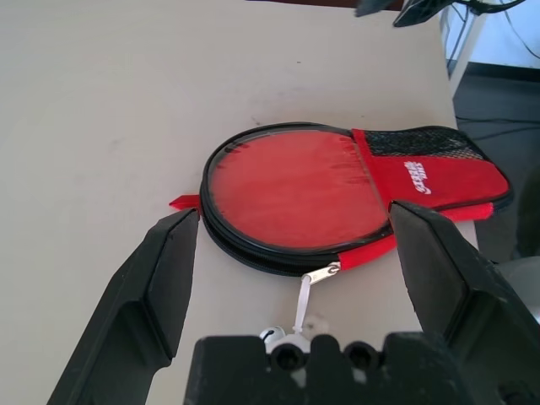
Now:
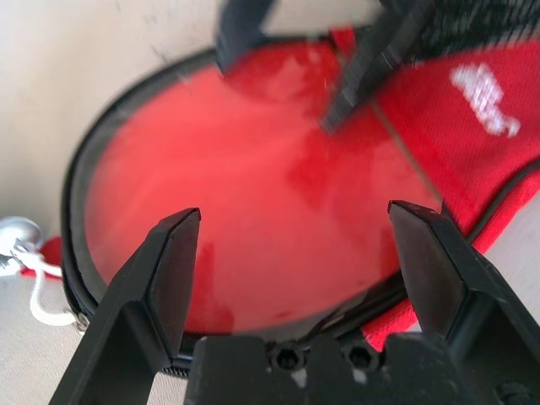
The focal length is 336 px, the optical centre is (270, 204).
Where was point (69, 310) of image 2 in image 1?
hidden
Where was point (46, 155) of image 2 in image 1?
[185, 154]
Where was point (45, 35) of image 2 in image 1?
[193, 95]
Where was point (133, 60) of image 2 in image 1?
[241, 120]
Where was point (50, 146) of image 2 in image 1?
[188, 150]
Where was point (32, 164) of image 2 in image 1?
[177, 156]
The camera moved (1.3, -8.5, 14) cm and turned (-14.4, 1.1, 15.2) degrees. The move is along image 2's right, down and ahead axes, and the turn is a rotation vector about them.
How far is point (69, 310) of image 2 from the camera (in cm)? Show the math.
In image 1: hidden, so can't triangulate
Estimated depth ~ 15.7 cm
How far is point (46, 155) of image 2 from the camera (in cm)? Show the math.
In image 1: (185, 154)
Lens distortion: small
Corrected for the turn = (185, 154) rotated by (14.4, -1.1, -15.2) degrees = (150, 90)
Parallax in x = 150 - 46 = 104 px
Pixels from centre = 150 - 270 = -120 px
Depth = (focal length * move right - pixels from centre * move ahead) / parallax = (336 * 1.3 - (-120) * 14) / 104 = (436.8 - (-1680)) / 104 = 2116.8 / 104 = 20.4 cm
